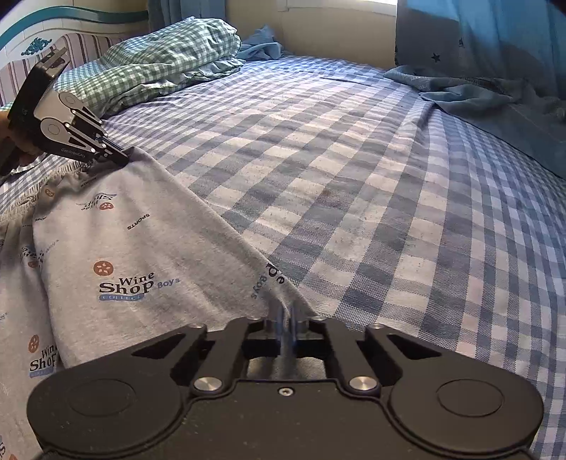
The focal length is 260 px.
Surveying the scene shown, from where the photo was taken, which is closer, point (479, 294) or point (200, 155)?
point (479, 294)

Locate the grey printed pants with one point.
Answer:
(117, 255)

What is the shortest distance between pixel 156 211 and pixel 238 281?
123 mm

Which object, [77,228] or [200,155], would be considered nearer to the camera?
[77,228]

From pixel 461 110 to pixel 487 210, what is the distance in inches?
15.75

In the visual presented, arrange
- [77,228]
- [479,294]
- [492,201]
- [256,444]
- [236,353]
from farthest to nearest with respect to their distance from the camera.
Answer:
1. [492,201]
2. [77,228]
3. [479,294]
4. [236,353]
5. [256,444]

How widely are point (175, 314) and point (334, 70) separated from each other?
825 mm

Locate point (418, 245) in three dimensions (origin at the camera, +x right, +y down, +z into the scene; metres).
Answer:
(0.114, 0.001, 0.209)

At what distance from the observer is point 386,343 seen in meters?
0.075

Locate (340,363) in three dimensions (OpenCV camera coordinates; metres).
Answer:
(0.015, 0.032, 0.065)

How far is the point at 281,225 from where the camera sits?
22.5 cm

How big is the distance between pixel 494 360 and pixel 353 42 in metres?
1.089

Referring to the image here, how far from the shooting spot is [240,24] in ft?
2.993

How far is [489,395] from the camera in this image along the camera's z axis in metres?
0.042

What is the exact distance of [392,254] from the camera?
20.2 cm

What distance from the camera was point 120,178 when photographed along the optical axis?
0.946ft

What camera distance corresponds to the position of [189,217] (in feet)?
0.761

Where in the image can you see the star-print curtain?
(477, 38)

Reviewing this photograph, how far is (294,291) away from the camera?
179 mm

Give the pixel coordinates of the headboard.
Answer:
(21, 38)

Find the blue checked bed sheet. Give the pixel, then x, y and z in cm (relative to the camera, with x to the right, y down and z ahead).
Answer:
(371,184), at (9.1, -6.3, 26.7)
